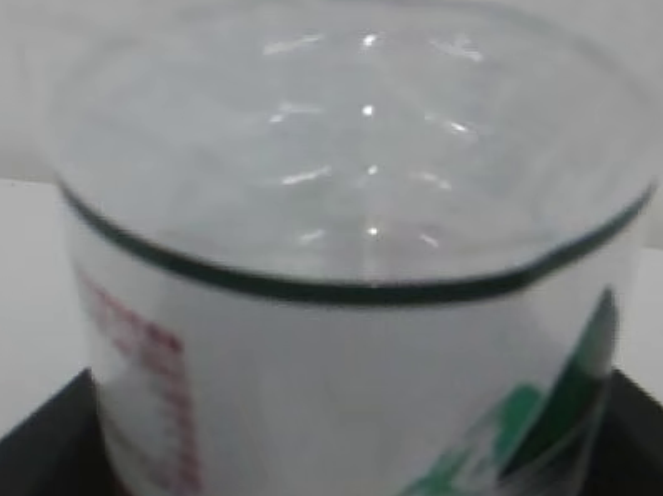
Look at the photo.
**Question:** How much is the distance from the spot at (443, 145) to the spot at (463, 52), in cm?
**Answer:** 3.4

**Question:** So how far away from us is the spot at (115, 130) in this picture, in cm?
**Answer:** 30.3

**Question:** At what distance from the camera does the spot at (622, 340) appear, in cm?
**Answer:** 24.6

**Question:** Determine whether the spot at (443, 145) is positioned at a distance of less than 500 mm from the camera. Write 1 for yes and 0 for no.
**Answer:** 1

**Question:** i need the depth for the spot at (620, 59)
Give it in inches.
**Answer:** 10.7

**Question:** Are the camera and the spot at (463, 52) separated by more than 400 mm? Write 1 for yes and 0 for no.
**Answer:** 0

